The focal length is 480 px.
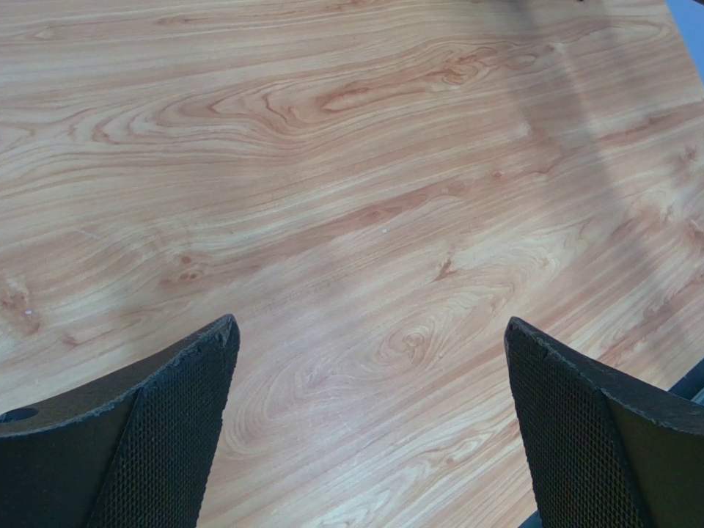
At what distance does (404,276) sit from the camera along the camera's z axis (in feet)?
1.201

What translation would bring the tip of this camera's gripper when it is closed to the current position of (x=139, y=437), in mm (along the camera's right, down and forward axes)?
(-45, 11, -62)

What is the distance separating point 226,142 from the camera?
33.4cm

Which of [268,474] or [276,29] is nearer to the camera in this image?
[268,474]

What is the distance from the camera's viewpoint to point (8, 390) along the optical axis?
257mm

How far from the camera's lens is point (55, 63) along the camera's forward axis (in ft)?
0.992

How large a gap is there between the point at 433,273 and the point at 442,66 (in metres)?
0.194

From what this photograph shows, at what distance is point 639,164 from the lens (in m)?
0.513

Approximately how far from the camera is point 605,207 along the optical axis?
475 millimetres

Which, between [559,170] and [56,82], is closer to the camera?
[56,82]

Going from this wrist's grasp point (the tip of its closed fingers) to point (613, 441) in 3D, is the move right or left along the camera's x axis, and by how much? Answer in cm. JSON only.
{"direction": "right", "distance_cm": 3.9}

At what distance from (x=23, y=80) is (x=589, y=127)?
0.493 m

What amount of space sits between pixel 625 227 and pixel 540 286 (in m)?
0.145

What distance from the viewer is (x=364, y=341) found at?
34.2 centimetres

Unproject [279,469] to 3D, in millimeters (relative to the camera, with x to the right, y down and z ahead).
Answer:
(-46, 130, 301)

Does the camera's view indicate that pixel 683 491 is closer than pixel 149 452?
Yes

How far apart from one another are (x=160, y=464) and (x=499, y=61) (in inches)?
18.52

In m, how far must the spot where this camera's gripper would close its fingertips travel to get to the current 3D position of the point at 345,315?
0.192

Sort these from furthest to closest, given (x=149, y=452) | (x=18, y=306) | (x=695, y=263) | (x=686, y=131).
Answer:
(x=686, y=131) → (x=695, y=263) → (x=18, y=306) → (x=149, y=452)

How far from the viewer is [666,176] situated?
1.733 feet

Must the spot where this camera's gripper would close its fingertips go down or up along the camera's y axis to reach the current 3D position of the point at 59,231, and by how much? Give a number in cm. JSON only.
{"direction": "up", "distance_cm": 3.9}

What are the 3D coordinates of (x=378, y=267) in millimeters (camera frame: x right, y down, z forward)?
(20, 3, 359)

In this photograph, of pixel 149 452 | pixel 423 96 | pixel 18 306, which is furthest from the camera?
pixel 423 96

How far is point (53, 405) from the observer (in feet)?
0.272

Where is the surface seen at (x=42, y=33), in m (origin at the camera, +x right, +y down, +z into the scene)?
(-0.192, -0.143, 0.303)

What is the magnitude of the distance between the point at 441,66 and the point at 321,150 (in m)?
0.155

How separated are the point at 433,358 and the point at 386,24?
0.287 meters
